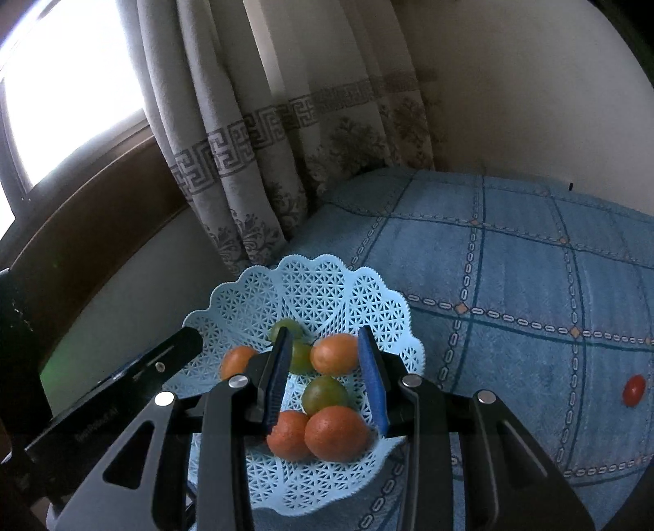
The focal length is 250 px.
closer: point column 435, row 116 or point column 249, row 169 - Point column 249, row 169.
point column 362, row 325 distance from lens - 21 cm.
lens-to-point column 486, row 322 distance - 19 cm.
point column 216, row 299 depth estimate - 24 cm.
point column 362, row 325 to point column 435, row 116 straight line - 97 cm.
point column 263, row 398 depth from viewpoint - 7 cm.
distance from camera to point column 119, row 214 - 22 cm.
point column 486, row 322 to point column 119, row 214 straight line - 41 cm.
